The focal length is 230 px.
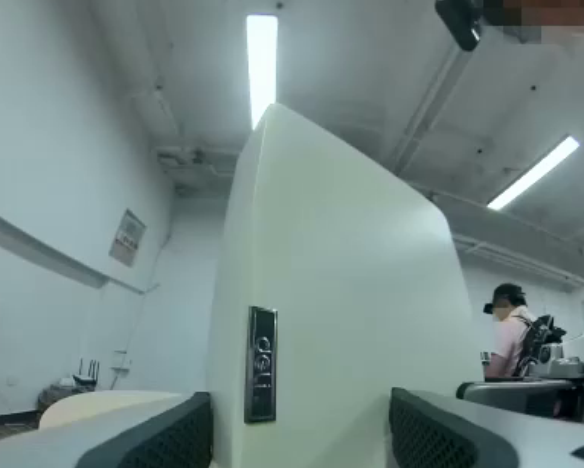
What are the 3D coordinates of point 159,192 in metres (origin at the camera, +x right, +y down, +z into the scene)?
(-1.699, -0.579, 2.795)

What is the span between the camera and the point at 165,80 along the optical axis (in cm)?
196.6

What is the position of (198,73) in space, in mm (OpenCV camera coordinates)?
(-858, -1540, 1961)

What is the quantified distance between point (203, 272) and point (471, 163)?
3.796 metres

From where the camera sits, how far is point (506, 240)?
3.105 meters

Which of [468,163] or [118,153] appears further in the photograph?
[468,163]

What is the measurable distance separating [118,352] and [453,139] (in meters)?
4.639

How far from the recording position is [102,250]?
188.7 cm

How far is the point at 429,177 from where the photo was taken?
299.9 centimetres

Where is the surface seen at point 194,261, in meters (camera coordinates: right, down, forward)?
(-1.278, 0.331, 2.881)

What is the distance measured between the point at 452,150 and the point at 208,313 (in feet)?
11.880

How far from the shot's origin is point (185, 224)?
122.88 inches

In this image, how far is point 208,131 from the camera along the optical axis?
2.563 metres

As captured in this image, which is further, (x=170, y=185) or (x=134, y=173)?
(x=170, y=185)

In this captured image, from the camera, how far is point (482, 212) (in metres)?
3.088

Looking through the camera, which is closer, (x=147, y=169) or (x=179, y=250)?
(x=147, y=169)

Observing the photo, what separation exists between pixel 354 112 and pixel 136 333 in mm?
3573

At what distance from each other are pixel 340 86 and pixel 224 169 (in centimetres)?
161.6

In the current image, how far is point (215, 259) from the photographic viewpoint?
9.547 feet

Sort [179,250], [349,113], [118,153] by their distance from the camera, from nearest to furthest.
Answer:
[118,153], [349,113], [179,250]

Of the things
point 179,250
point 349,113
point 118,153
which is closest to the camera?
point 118,153

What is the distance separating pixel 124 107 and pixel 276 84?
1529 mm

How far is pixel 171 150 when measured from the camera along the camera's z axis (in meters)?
2.580
